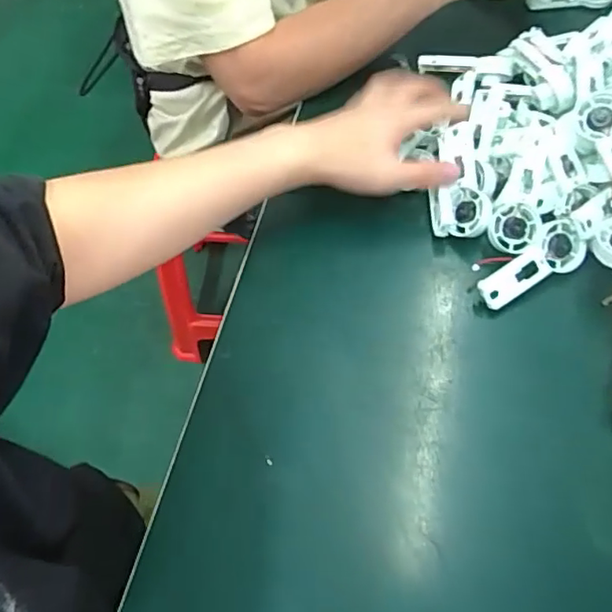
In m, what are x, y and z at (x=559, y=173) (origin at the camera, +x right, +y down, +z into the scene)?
(0.208, -0.109, 0.466)

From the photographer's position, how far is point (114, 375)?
1346 millimetres

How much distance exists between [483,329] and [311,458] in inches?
6.66

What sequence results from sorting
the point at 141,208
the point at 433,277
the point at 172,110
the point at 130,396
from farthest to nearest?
the point at 130,396, the point at 172,110, the point at 433,277, the point at 141,208

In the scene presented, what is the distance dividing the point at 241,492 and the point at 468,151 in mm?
325

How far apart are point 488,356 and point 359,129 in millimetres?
208

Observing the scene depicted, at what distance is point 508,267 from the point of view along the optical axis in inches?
17.19

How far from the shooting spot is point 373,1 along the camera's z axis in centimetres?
55.7

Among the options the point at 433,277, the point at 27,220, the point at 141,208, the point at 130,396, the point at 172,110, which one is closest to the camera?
the point at 27,220

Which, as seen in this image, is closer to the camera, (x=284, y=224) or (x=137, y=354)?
(x=284, y=224)

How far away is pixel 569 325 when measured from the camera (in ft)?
1.43

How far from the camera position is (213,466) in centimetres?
38.9

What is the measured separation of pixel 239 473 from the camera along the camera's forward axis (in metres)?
0.39

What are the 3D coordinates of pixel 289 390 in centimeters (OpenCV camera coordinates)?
(-1.2, 6.2, 41.8)

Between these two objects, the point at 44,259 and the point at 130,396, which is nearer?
the point at 44,259

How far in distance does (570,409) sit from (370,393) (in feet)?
0.47

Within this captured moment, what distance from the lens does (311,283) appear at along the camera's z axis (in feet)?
1.58

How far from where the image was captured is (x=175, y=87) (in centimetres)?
73.3

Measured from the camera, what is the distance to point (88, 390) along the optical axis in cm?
130.9

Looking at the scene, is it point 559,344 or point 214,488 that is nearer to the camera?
point 214,488

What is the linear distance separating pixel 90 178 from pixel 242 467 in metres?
0.23

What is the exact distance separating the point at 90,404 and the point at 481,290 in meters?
1.08

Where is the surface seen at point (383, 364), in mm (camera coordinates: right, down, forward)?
(58, 44, 429)
